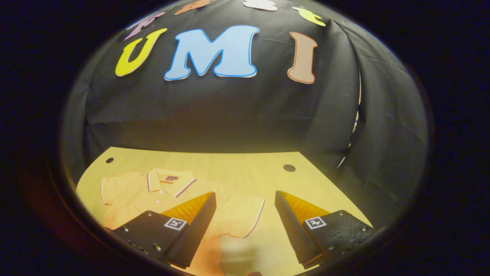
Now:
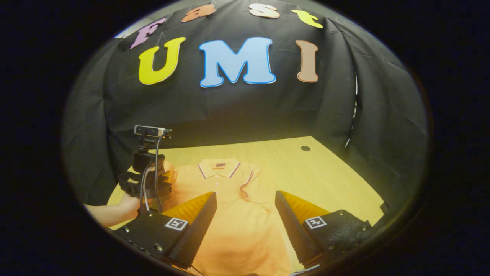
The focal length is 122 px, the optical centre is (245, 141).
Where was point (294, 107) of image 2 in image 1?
[279, 113]
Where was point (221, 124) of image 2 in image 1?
[182, 126]
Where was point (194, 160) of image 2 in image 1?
[146, 167]
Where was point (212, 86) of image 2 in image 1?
[177, 78]
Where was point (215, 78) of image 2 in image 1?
[181, 69]
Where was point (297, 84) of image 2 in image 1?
[286, 83]
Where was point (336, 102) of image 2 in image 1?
[334, 112]
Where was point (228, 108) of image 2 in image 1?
[191, 107]
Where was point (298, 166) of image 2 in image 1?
[273, 193]
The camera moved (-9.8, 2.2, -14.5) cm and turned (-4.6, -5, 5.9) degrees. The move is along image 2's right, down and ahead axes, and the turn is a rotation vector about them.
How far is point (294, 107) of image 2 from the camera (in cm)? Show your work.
In image 1: (279, 113)
Lens distortion: too large to triangulate
Estimated depth ≈ 61.0 cm
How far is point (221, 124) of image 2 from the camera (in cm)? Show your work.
In image 1: (182, 126)
Lens distortion: too large to triangulate
Estimated depth ≈ 60.9 cm
